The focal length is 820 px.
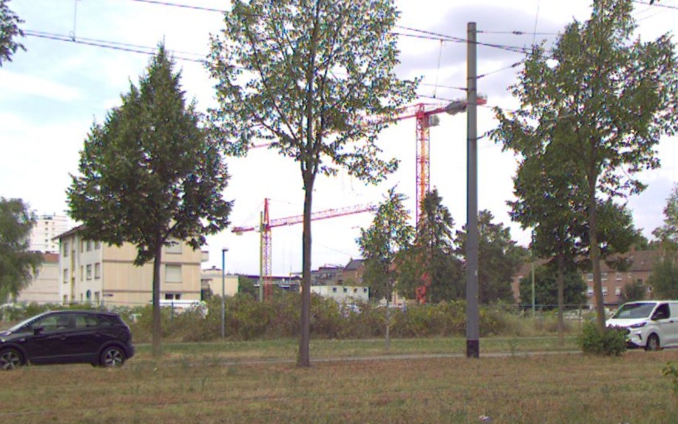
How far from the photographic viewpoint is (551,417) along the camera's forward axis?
29.5 feet

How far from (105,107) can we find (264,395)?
21502 mm

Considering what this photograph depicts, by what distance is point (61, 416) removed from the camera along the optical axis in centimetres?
853

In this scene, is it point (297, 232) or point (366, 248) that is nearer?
point (297, 232)

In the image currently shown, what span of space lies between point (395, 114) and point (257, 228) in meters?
43.8

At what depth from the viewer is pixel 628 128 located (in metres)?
25.4

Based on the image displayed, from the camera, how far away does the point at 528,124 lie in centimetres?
2653

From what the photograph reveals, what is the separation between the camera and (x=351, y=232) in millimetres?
36111

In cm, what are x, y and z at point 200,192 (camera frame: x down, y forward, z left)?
(-67, 3084, 516)

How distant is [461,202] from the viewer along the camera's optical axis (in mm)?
21915

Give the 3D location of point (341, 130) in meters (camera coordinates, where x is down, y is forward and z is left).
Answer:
(-1.76, 18.80, -0.06)

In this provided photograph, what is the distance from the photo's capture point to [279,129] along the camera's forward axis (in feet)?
59.4

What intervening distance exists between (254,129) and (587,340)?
1158 centimetres

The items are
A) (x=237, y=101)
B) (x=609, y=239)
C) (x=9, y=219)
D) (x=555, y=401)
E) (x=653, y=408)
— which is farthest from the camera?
(x=9, y=219)

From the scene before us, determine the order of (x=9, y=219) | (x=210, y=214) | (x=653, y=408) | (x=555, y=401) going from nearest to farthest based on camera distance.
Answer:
(x=653, y=408) < (x=555, y=401) < (x=210, y=214) < (x=9, y=219)

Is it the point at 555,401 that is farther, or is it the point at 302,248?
the point at 302,248

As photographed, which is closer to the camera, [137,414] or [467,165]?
[137,414]

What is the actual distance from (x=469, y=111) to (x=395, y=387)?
11.7 metres

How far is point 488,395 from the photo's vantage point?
37.4 feet

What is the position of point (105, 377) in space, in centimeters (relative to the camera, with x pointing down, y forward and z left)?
(289, 1468, 423)

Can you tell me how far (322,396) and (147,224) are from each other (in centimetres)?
2144

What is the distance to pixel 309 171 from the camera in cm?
1948

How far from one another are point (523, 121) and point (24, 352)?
53.4ft
